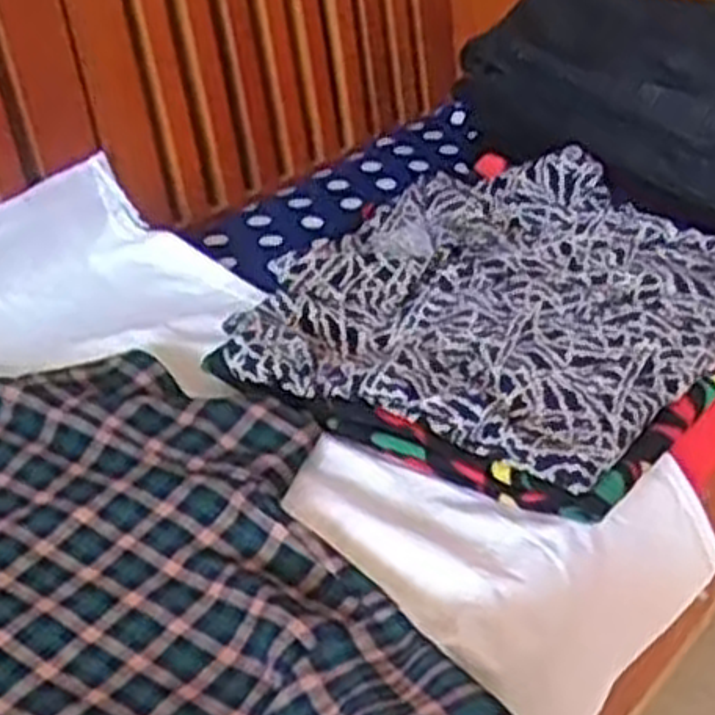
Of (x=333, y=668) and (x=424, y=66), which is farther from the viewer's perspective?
(x=424, y=66)

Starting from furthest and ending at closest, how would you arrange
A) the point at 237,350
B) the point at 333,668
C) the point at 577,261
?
the point at 577,261 > the point at 237,350 > the point at 333,668

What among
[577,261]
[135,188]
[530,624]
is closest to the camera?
[530,624]

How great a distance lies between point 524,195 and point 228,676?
1.740 feet

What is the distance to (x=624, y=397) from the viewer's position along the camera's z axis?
69.0cm

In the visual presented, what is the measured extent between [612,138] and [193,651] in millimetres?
580

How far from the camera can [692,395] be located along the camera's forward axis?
72.5 centimetres

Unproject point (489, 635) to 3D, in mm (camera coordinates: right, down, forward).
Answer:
(70, 148, 583)

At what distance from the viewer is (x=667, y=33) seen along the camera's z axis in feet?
3.32

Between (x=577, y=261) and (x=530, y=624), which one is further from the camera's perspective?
(x=577, y=261)

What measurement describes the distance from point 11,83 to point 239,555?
424mm

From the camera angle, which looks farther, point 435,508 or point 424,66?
point 424,66

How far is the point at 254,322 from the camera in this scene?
2.616 feet

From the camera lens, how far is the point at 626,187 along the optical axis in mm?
934

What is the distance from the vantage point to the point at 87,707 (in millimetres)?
547

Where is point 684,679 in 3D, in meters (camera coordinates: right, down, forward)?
(0.315, 0.311, 1.037)

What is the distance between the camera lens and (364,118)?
116.2cm

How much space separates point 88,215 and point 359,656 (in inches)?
19.77

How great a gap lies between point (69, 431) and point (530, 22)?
0.57 meters

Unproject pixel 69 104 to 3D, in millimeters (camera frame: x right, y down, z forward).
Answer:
(-217, -191, 894)

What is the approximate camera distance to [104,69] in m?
0.92

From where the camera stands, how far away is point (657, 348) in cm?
72.4

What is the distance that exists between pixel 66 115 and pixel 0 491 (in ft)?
1.09
